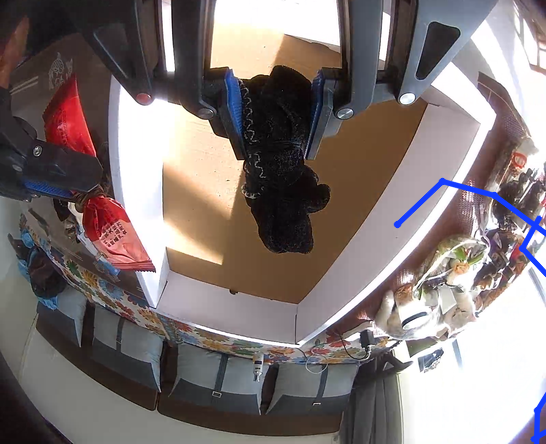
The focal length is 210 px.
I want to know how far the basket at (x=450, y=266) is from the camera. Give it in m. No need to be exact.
0.38
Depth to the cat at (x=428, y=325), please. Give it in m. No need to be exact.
0.52
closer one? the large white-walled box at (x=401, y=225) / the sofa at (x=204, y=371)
large white-walled box
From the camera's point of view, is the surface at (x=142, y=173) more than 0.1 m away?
Yes.
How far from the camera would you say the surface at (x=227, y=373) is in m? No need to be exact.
0.91
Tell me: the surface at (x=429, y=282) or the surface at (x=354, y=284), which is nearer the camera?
surface at (x=354, y=284)
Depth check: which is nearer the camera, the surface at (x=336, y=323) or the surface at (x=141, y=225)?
surface at (x=141, y=225)
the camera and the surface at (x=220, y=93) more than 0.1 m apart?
No.
